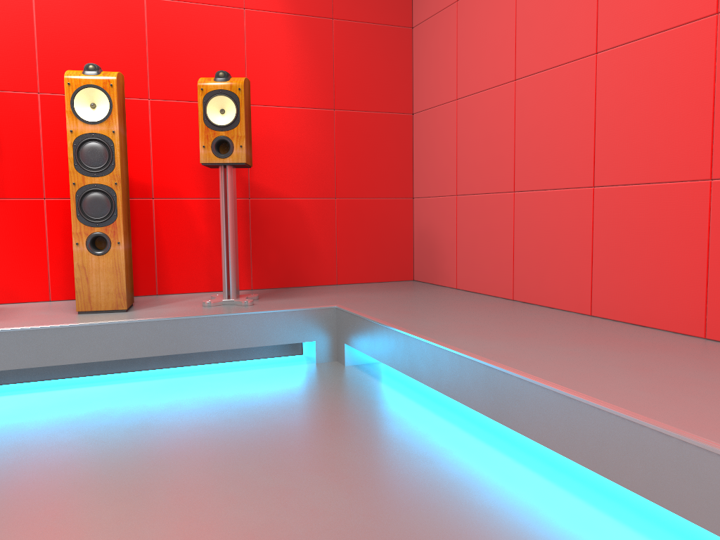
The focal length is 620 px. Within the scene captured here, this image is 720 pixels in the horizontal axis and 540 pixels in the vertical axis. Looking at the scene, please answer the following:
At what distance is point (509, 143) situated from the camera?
287 cm

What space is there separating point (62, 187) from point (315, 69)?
1463 mm

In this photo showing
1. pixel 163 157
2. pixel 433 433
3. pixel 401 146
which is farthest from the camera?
pixel 401 146

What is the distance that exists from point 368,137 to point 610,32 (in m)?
1.61

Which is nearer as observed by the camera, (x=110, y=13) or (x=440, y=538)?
(x=440, y=538)

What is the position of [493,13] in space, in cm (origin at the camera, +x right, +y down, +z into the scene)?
(63, -121, 294)

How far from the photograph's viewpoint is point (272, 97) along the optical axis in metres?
3.40

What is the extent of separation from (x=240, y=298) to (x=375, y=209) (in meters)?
1.12

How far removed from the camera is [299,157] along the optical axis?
348 cm

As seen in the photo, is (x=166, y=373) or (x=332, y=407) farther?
(x=166, y=373)

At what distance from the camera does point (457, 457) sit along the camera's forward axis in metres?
1.68

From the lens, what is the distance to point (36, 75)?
116 inches

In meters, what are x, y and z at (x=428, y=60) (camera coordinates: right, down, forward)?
(0.39, -1.19, 3.53)

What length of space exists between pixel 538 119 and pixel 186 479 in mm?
2011

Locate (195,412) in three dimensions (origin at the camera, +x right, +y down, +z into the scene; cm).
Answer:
(-55, 48, 210)

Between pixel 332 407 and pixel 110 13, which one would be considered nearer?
pixel 332 407

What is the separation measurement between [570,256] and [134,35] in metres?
2.34

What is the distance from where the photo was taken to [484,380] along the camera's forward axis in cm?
171

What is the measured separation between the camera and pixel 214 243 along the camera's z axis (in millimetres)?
3337

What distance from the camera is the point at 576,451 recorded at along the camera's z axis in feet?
4.55

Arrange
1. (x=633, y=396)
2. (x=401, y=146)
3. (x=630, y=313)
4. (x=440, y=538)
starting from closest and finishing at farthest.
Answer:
(x=440, y=538)
(x=633, y=396)
(x=630, y=313)
(x=401, y=146)

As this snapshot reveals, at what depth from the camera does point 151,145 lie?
318 centimetres

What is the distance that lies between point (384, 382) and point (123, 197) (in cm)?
136
